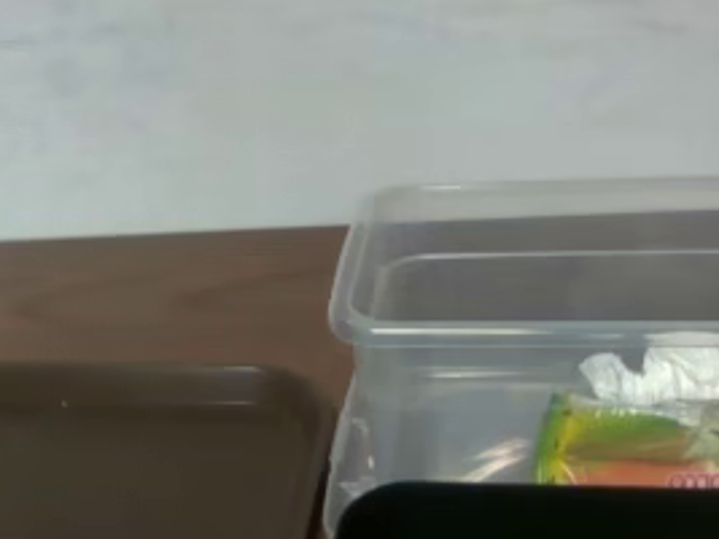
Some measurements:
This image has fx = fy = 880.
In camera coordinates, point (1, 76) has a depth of 58 cm.
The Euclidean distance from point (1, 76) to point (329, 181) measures 22 cm.
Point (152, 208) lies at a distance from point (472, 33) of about 25 cm.
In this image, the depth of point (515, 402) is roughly 32 cm.
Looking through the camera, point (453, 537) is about 31 cm away.
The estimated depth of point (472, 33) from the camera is 56 cm.
